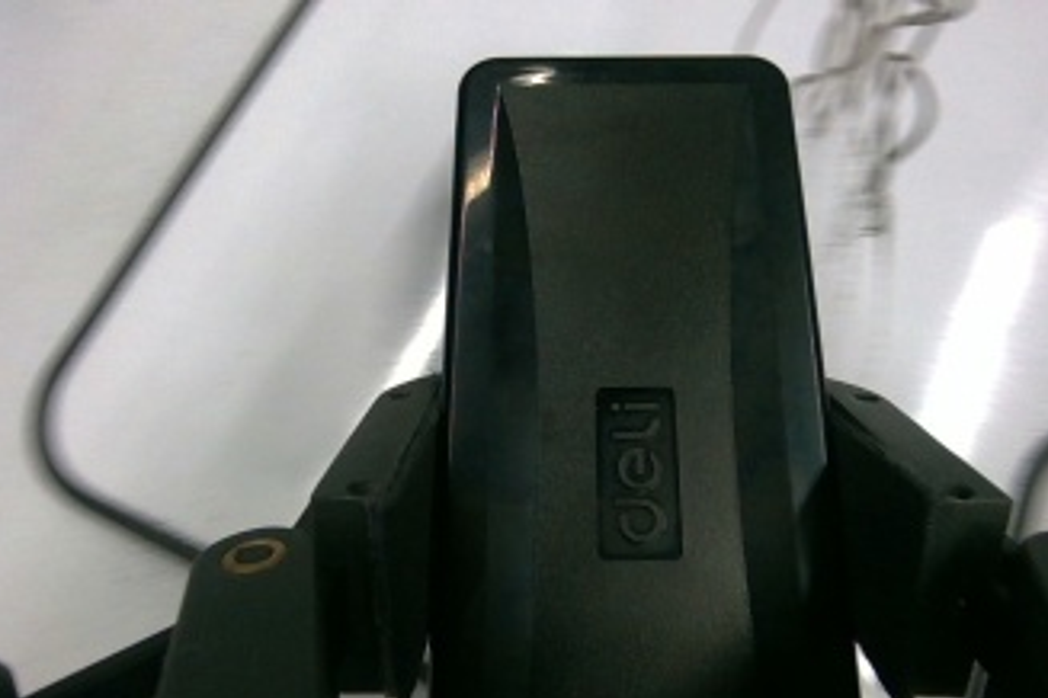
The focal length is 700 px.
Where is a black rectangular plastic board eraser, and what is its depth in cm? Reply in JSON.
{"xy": [642, 638], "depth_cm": 7.2}
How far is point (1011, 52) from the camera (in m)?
0.136
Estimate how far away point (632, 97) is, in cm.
9.1
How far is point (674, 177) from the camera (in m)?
0.088
